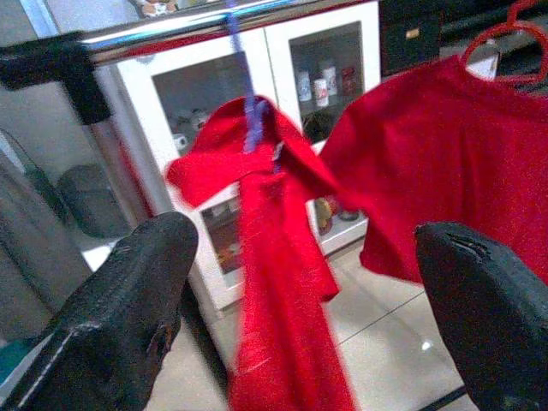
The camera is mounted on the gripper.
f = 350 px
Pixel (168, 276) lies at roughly 8.1 cm from the camera.
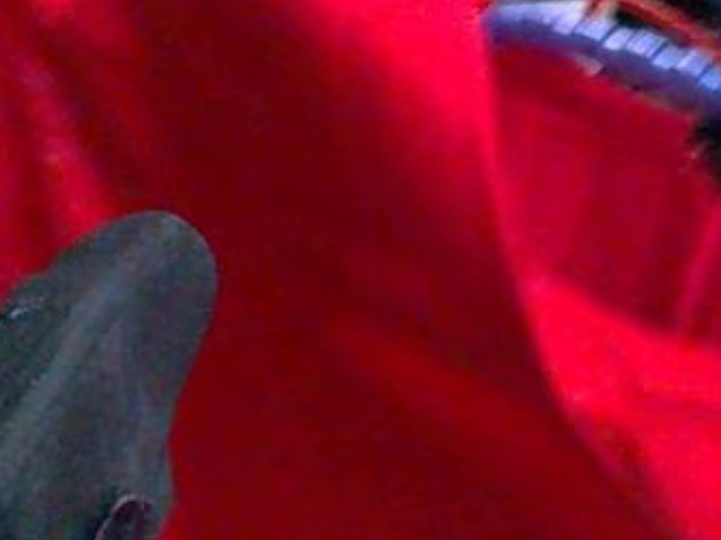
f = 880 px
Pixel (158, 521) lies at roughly 8.7 cm from the camera.
